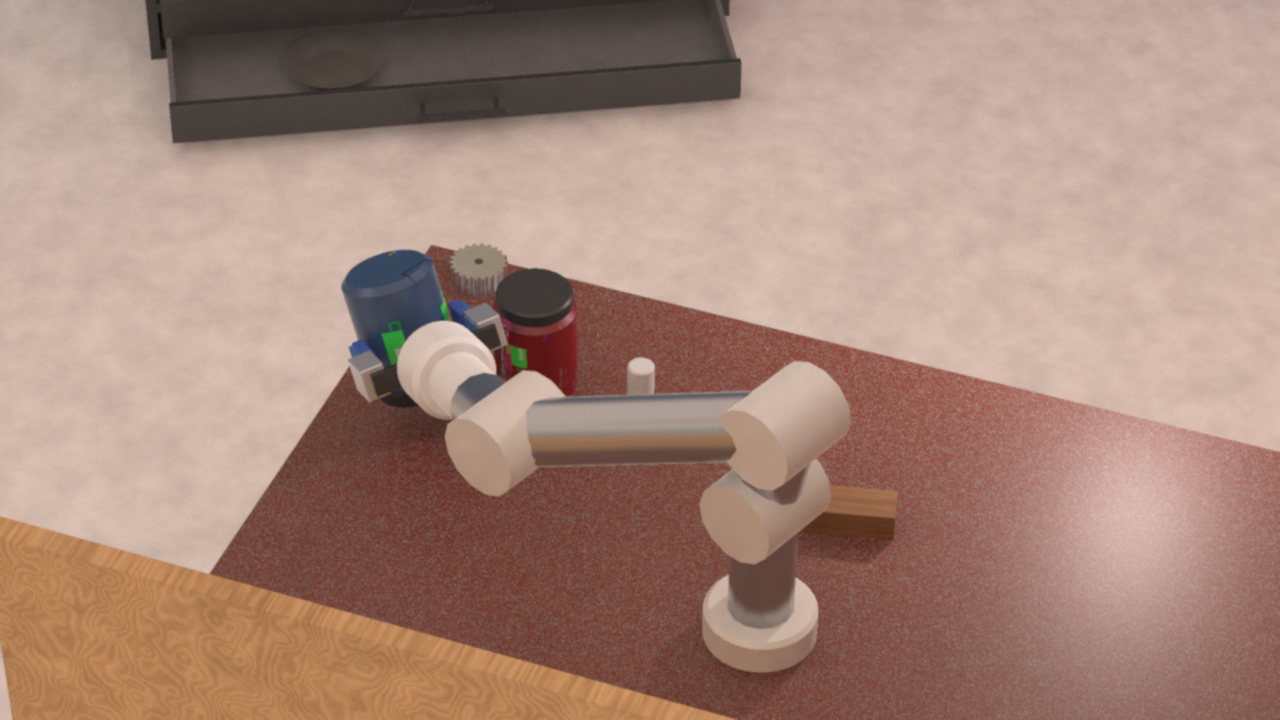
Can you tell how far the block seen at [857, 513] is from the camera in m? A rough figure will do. In camera coordinates, the block seen at [857, 513] has a depth of 3.0 meters.
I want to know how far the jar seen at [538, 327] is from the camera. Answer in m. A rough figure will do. The depth of the jar seen at [538, 327] is 3.1 meters.
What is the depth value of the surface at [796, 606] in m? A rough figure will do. The distance from the camera to the surface at [796, 606] is 2.9 meters.
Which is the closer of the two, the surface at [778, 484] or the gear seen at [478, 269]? Between the surface at [778, 484] and the gear seen at [478, 269], the one closer to the camera is the surface at [778, 484].
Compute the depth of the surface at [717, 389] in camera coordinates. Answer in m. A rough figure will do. The camera depth at the surface at [717, 389] is 3.2 meters.
